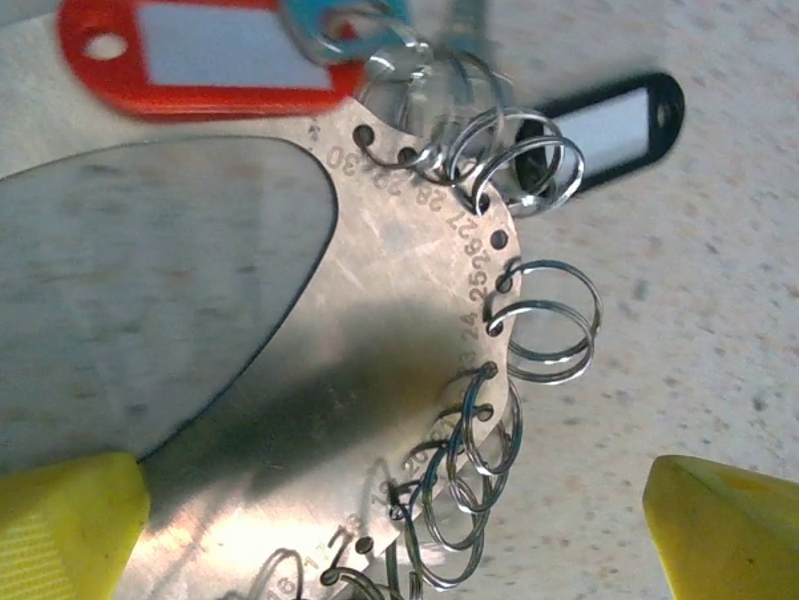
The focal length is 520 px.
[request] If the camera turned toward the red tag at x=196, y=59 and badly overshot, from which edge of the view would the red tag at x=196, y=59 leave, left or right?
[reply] right
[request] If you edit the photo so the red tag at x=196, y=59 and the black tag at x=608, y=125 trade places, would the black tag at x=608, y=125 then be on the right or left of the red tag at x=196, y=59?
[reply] left
